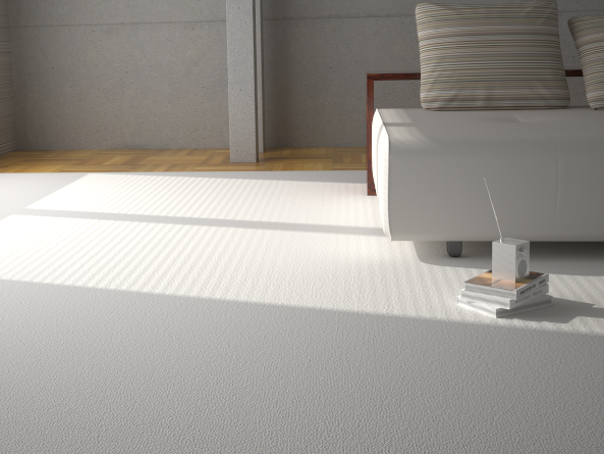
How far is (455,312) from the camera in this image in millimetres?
3126

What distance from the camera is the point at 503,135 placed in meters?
3.75

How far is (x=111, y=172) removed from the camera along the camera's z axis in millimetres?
6417

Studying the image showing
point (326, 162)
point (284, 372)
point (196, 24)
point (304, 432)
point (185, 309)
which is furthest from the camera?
point (196, 24)

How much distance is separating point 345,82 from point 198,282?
14.4ft

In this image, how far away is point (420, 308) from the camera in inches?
125

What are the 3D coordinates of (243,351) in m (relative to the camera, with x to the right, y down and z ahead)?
(-0.18, 0.37, 2.76)

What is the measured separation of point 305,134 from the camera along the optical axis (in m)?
7.71

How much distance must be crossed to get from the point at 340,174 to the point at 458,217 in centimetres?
247

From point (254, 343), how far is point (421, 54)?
2.74 m

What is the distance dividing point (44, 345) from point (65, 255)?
3.96ft

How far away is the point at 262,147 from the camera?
739 centimetres

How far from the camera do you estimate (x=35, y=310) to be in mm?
3166

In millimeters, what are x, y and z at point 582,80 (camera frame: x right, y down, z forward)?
(2293, -1208, 7506)

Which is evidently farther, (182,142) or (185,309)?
(182,142)

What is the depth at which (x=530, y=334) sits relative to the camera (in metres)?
2.91

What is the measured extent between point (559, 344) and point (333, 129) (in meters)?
5.04

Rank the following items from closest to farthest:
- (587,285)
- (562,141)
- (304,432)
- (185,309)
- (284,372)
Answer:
(304,432), (284,372), (185,309), (587,285), (562,141)

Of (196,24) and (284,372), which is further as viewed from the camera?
(196,24)

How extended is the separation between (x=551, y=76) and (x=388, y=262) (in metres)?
1.75

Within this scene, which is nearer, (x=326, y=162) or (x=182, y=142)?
(x=326, y=162)

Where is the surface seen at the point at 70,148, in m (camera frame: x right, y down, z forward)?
(-2.05, -0.69, 7.83)

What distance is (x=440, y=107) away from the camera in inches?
194
